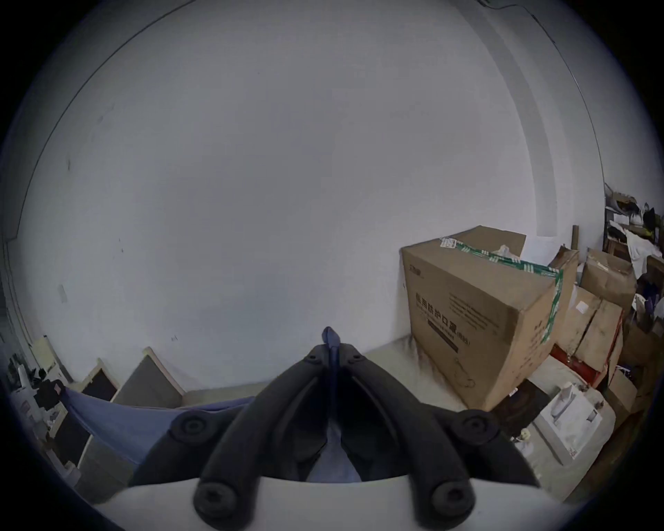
quick check: pixel (191,401) or pixel (393,384) closer to cam? Use a full sentence.
Between pixel (191,401) and pixel (393,384), the lens is nearest to pixel (393,384).
I need to know which is nearer the camera, pixel (463,346) or pixel (412,355). Use a full sentence.
Between pixel (412,355) and pixel (463,346), the nearer to the camera turns out to be pixel (463,346).
Give me the range from the camera to pixel (162,285). A rough figure will do. Use a full sentence.
The distance from the camera to pixel (162,285) is 71 cm.
camera to pixel (414,367) distance pls
A rough figure will do. Use a full sentence.
From the viewpoint of this photo, pixel (414,367) is 78 cm away.
